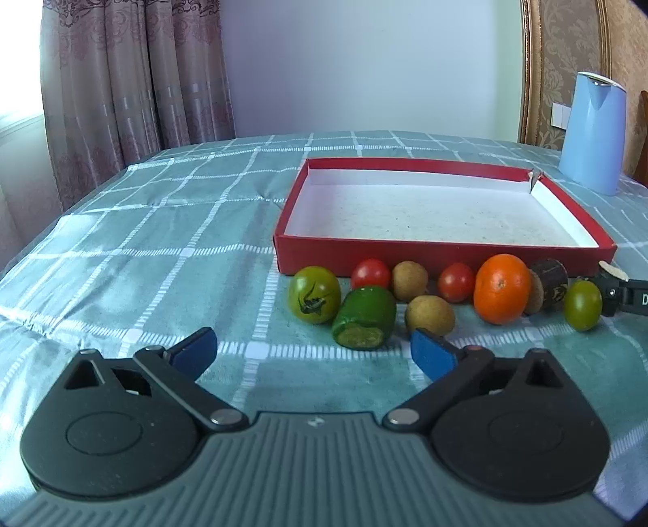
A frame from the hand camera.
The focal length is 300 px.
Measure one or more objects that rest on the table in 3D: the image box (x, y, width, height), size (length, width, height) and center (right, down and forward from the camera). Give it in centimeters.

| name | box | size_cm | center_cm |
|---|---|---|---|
| green cucumber piece | [332, 286, 64, 64] | [3.3, 2.3, 2.7] | [2.2, 3.3, 16.7] |

